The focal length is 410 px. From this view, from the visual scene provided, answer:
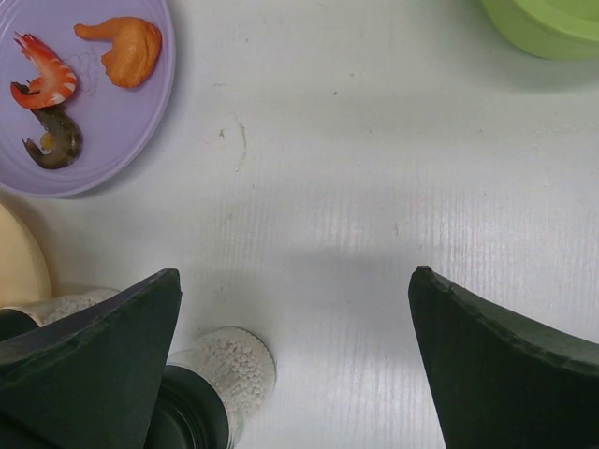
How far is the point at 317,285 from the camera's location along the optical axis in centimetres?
27.6

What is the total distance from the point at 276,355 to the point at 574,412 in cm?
23.6

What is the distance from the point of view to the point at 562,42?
0.20 metres

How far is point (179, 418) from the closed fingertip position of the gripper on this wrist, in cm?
8.8

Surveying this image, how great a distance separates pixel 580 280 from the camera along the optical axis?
24.3cm

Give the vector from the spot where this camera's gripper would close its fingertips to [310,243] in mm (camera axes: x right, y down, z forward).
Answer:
(9, -6, 129)

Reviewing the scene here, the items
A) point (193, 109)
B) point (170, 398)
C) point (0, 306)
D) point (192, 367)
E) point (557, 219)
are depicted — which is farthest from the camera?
point (0, 306)

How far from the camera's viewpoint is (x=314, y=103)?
0.922 ft

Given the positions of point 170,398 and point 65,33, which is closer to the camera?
point 170,398

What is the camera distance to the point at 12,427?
0.06m

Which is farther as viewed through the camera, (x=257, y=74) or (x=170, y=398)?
(x=257, y=74)

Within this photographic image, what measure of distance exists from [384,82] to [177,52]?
15.6cm

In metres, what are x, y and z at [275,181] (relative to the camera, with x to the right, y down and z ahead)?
(-0.017, -0.030, 0.285)

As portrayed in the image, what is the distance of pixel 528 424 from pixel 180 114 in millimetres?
289

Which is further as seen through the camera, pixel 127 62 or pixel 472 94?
pixel 127 62

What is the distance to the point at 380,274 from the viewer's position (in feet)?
0.88

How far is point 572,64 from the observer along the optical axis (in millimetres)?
247

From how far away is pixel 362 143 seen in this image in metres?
0.27

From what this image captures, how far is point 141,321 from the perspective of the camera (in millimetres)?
112

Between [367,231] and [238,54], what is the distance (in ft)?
0.52

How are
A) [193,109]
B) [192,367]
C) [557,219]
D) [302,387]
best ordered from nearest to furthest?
[192,367]
[557,219]
[302,387]
[193,109]

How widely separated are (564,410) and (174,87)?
12.06 inches

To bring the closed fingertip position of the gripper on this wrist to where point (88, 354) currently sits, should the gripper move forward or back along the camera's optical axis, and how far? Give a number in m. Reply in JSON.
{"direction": "back", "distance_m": 0.066}

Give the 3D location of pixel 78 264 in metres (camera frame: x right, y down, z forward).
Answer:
(-0.175, 0.031, 0.316)

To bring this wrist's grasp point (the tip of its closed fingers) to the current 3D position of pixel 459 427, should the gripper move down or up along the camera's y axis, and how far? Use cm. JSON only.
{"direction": "down", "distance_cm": 3.4}

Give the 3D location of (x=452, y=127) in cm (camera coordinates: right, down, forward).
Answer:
(9.9, -6.3, 26.1)

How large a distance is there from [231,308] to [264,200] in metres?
0.08
